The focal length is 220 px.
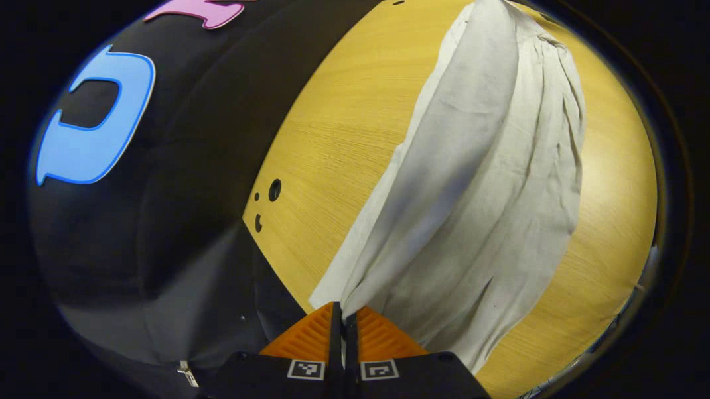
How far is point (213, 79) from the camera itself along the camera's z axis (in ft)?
1.053

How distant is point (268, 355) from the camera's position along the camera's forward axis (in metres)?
0.059

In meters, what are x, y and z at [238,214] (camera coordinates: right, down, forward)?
(-0.339, 0.046, 0.551)

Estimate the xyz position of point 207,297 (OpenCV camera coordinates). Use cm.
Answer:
(-38.5, 28.8, 39.9)

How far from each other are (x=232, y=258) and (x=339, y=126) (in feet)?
1.596

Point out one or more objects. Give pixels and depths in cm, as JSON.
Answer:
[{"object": "table", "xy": [345, 140], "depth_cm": 34.2}]

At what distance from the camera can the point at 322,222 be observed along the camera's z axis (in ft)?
1.078

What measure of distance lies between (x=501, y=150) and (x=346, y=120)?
10.42 inches

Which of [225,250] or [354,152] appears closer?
[354,152]

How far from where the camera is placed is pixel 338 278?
0.893 ft

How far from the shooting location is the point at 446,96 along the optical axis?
0.682 feet

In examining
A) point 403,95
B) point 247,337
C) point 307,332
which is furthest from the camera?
point 247,337

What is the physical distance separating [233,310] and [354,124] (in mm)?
589

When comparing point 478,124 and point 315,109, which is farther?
point 315,109

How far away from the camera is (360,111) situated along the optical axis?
0.337m

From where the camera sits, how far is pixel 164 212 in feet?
1.175

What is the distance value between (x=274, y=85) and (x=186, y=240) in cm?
51.7

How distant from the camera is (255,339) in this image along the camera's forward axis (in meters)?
0.399
